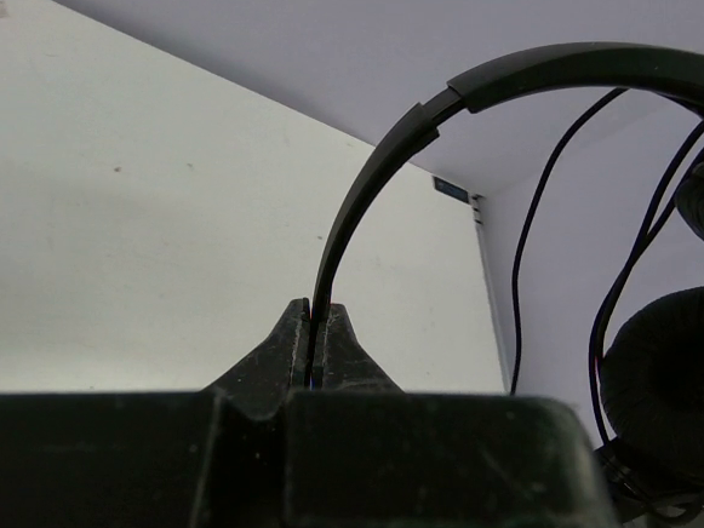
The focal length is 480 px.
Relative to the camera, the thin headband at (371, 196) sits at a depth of 4.5 in.
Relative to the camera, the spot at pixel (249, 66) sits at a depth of 26.7 in.
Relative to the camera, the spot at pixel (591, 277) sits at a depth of 33.5 in.
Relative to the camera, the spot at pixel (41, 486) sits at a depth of 1.2 in.
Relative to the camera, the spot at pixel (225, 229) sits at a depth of 23.5 in.
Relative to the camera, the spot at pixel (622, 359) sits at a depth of 6.5 in.
